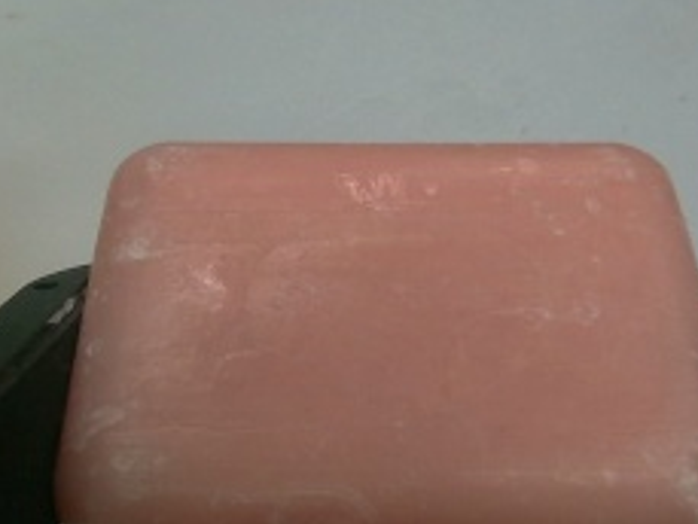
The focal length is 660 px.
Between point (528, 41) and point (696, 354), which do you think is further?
point (528, 41)

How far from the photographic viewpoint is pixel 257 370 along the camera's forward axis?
69 millimetres

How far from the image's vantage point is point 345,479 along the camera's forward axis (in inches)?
2.52

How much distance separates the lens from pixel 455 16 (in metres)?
0.224

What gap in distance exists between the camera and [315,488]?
0.209ft

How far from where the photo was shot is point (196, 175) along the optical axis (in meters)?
0.080

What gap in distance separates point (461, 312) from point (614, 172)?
27 mm

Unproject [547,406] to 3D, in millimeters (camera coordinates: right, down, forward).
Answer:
(20, 15, 68)

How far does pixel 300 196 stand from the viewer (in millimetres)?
79

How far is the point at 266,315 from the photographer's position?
7.2 cm

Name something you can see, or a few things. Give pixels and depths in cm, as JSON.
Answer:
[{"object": "pink soap bar", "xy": [403, 354], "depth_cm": 7.0}]

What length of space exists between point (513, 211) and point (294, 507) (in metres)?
0.041

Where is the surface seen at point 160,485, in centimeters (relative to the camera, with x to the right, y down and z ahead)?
(-1.8, 2.2, 6.3)

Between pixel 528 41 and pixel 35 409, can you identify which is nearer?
pixel 35 409

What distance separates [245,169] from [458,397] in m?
0.037

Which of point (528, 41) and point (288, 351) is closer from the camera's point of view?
point (288, 351)

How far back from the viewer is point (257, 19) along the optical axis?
0.216 meters
